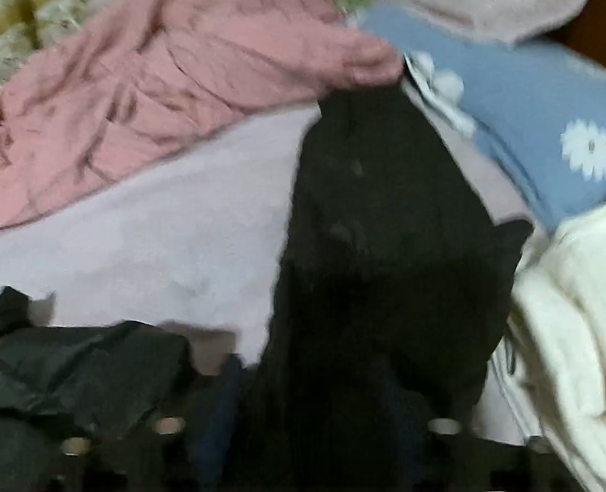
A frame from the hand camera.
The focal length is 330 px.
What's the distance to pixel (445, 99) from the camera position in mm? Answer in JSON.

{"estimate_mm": 354}

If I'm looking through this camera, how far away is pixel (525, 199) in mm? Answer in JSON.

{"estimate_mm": 258}

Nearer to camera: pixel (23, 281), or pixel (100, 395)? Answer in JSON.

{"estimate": "pixel (100, 395)"}

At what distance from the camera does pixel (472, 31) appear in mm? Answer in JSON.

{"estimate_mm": 368}

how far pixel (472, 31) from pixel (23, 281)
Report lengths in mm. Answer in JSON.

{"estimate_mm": 659}

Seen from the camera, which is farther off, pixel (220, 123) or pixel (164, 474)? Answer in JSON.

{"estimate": "pixel (220, 123)"}

